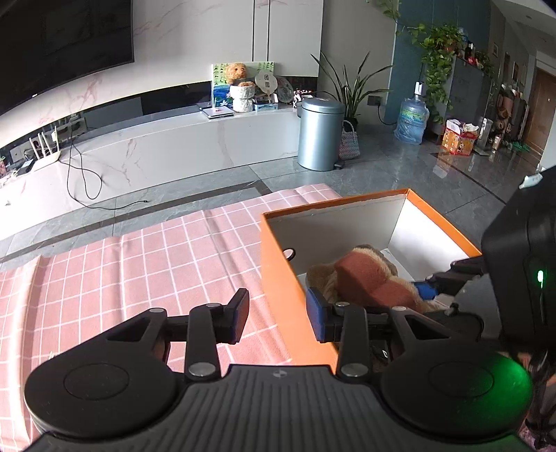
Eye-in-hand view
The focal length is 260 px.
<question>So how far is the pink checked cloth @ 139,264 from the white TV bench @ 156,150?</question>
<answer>105.2 cm</answer>
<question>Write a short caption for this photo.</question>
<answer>A robotic gripper hovers near an open box with a plush item inside, in a modern living room.</answer>
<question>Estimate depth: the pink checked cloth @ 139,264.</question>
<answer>34.8 cm</answer>
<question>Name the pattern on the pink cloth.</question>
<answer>A checked grid</answer>
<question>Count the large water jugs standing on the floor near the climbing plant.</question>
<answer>There is one large water jug.</answer>
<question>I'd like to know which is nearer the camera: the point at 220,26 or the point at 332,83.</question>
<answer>The point at 220,26</answer>
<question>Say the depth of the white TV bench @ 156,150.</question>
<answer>118.6 cm</answer>
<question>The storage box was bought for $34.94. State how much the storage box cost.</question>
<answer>$34.94</answer>
